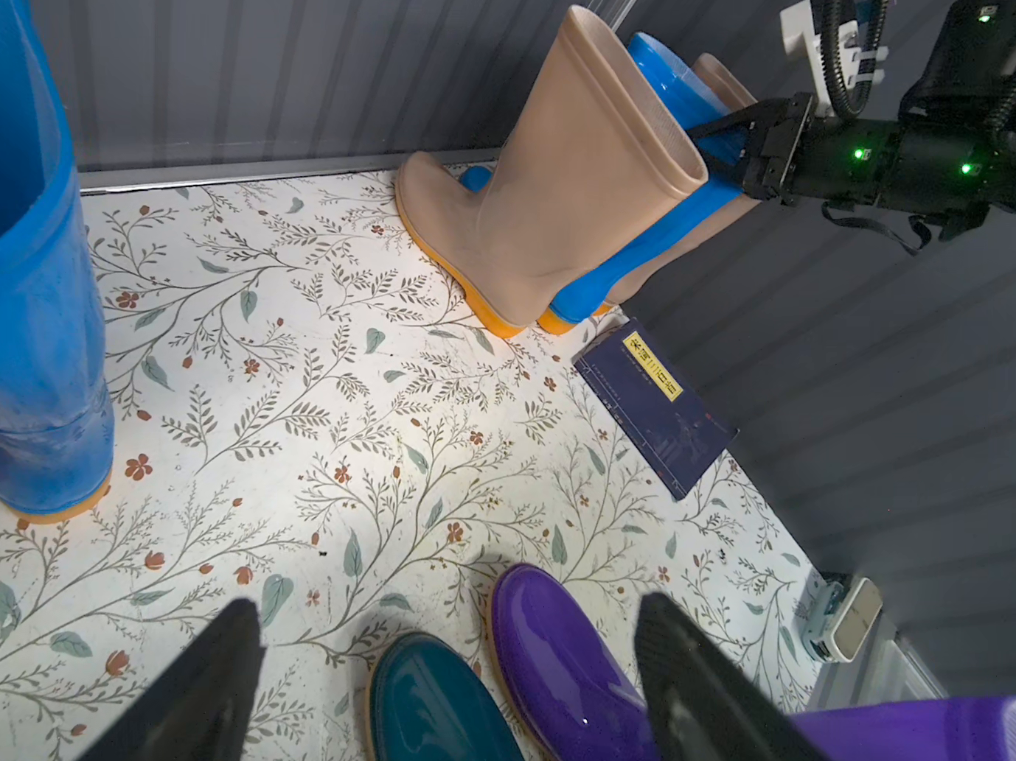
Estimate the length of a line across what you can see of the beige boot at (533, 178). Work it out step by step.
Real span ≈ 26.5 cm
Endpoints: (434, 260), (649, 85)
Span in pixels = √((649 − 434)² + (260 − 85)²) = 277 px
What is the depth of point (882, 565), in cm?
60.2
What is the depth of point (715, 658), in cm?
7.5
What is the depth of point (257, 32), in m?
0.45
